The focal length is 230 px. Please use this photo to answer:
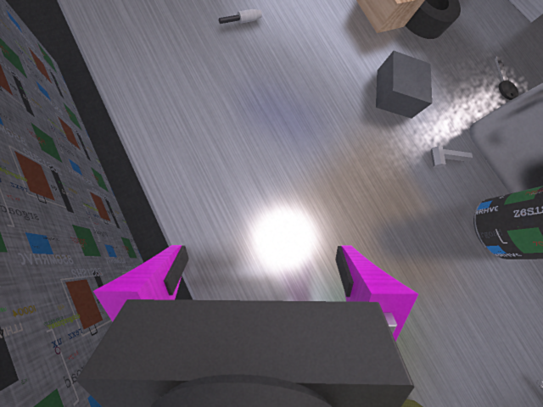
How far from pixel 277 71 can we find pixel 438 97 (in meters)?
0.165

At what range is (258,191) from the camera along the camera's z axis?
0.166 metres

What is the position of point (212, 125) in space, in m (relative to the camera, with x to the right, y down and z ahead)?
(-0.043, -0.057, 0.170)

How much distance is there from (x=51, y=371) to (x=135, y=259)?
0.441 m

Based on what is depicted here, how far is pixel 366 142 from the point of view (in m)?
0.197

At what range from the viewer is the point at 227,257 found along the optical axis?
0.494 feet

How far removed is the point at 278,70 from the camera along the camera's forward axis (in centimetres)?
19.5

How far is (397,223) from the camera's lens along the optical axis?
0.185 meters

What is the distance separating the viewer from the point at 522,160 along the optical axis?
0.201 metres

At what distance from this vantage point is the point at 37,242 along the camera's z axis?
0.318 m

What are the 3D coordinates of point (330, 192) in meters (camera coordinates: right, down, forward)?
(0.045, -0.009, 0.178)

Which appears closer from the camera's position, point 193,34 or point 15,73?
point 193,34

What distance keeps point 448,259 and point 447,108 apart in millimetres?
148

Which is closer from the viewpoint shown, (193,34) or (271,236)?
(271,236)

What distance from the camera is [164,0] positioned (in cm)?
18.7

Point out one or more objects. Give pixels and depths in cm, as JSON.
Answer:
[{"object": "block", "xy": [404, 85], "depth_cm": 19.3}, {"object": "plug", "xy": [243, 16], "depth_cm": 19.2}, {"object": "hex key", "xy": [448, 155], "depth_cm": 20.4}]

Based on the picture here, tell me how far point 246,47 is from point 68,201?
46.8 centimetres

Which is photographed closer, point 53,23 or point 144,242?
point 144,242
